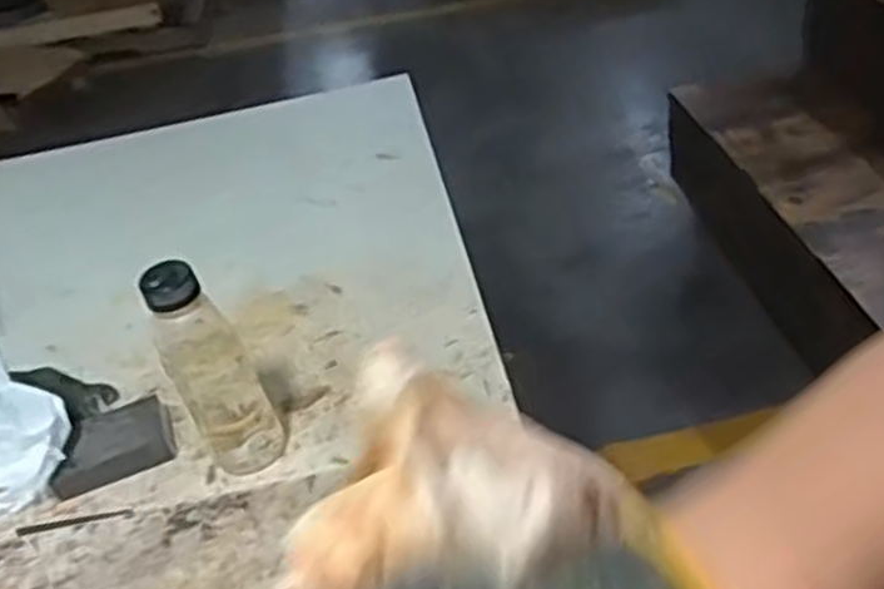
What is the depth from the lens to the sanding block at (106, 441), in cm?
81.8
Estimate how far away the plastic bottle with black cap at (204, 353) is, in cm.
74.7
